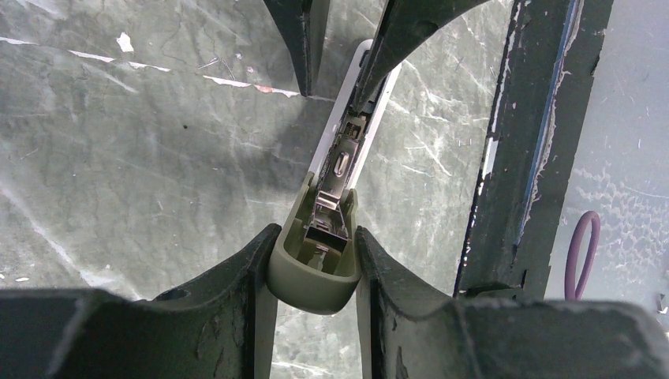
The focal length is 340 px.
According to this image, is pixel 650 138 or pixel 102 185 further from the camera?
pixel 650 138

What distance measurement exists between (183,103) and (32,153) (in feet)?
0.233

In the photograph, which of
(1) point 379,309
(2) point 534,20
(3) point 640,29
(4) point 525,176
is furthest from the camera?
(3) point 640,29

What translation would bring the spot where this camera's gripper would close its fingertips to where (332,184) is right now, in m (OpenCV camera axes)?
(0.006, -0.021, 0.021)

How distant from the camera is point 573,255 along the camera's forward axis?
28.7 cm

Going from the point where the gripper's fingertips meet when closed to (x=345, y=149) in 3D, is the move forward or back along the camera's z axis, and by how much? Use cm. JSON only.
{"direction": "forward", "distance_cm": 2.8}

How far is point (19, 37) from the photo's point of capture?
147 millimetres

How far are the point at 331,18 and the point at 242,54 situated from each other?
2.33 inches

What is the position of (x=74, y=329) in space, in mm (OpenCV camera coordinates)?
(-26, 14, 33)

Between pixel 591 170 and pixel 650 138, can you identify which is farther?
pixel 650 138

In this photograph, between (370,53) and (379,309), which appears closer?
(379,309)

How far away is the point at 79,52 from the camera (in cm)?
15.6

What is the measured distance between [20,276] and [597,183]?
0.475 metres

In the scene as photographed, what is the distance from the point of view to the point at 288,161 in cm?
21.1

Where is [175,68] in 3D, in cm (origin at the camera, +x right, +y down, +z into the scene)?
(-8.1, -6.4, 17.4)

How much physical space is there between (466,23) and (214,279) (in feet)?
0.823

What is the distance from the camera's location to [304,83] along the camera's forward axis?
0.166 meters

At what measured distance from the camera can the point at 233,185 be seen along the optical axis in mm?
199

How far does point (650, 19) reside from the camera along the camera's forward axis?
1.102 feet

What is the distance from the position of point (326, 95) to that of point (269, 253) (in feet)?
0.420

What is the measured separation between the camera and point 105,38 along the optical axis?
0.523 ft

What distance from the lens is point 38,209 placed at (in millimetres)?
162

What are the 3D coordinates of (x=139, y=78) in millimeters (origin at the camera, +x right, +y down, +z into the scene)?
(-97, -56, 168)

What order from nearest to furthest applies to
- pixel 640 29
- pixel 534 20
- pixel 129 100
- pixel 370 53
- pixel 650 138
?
pixel 370 53 < pixel 129 100 < pixel 534 20 < pixel 640 29 < pixel 650 138

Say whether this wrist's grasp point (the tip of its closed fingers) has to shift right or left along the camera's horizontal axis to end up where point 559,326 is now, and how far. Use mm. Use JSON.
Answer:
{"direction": "right", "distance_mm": 28}

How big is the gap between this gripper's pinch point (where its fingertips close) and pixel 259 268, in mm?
51
